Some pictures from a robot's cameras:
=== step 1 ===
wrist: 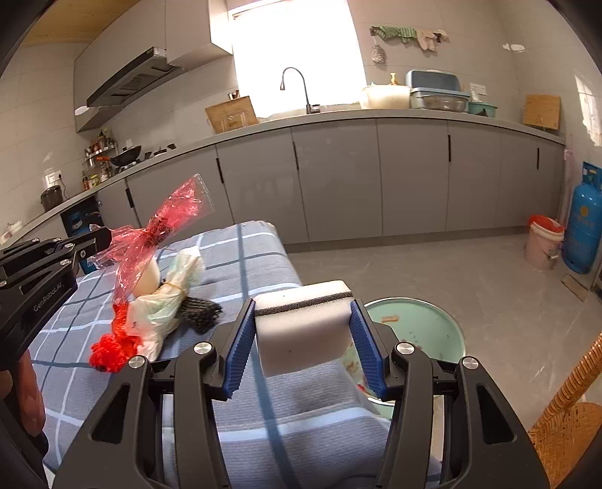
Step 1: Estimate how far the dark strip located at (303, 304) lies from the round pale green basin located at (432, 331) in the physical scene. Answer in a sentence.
That's roughly 0.381 m.
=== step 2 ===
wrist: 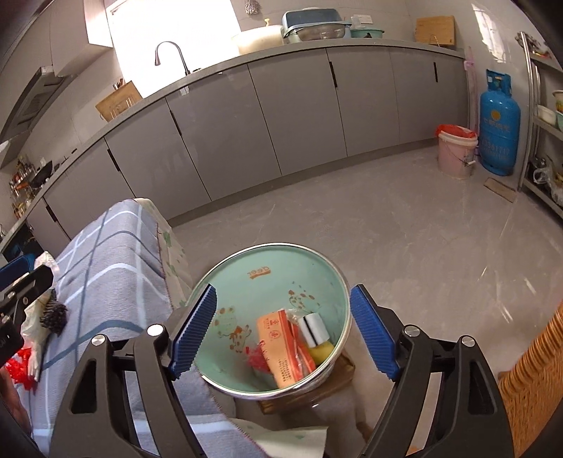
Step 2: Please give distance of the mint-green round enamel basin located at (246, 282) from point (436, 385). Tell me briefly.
approx 0.519 m
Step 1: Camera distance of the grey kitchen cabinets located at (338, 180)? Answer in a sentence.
It's roughly 1.155 m from the lens.
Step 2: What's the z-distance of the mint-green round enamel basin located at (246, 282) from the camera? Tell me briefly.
About 0.353 m from the camera.
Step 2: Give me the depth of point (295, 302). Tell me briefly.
Estimated at 0.397 m.
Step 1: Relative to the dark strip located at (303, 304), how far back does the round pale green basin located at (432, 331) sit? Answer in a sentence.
The gap is 0.257 m.
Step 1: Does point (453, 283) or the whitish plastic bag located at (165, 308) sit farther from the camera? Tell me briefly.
Looks like point (453, 283).
